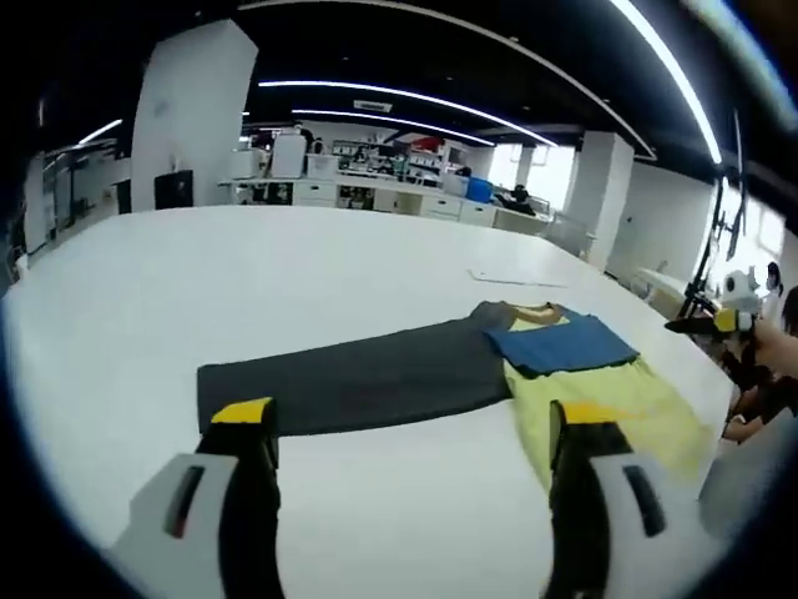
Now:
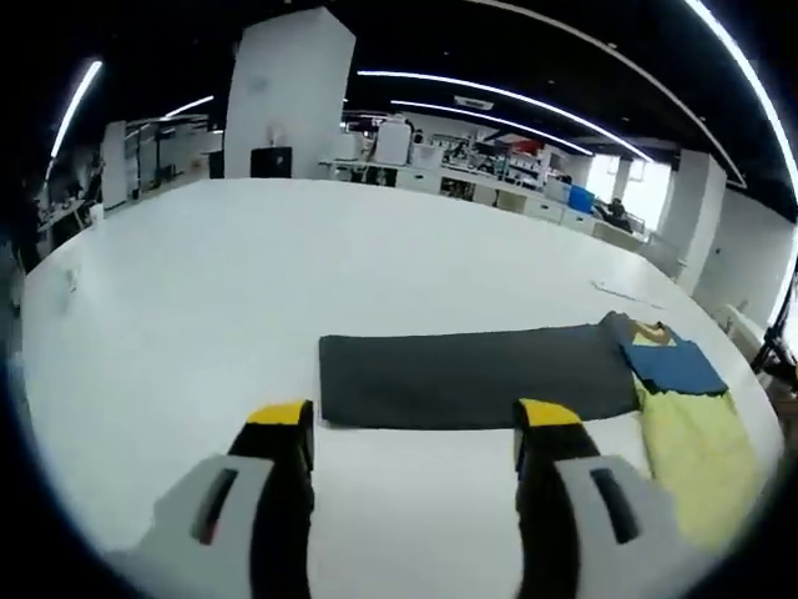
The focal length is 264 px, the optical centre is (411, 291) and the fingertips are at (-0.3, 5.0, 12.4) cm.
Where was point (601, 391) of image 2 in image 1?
[474, 383]
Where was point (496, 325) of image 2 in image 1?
[365, 331]
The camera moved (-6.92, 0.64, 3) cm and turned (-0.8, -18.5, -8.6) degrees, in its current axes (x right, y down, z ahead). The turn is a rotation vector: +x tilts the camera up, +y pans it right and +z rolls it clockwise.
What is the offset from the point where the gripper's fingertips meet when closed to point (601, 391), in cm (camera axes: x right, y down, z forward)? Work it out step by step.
In image 1: (474, 383)
Lens distortion: too large to triangulate
Depth ≈ 20.0 cm
Right of the camera ≈ 19.2 cm
Down from the camera ≈ 10.0 cm
Offset = (right, down, depth) − fingertips = (19.2, 10.0, 20.0) − (-0.3, 5.0, 12.4) = (19.5, 5.0, 7.6) cm
Would the fingertips close on that exact spot? no
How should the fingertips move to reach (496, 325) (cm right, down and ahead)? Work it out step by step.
In image 1: (365, 331)
Lens distortion: too large to triangulate
Depth ≈ 28.2 cm
Right of the camera ≈ 9.6 cm
Down from the camera ≈ 3.7 cm
Offset = (right, down, depth) − fingertips = (9.6, 3.7, 28.2) − (-0.3, 5.0, 12.4) = (9.9, -1.3, 15.8) cm
Would the fingertips close on that exact spot? no
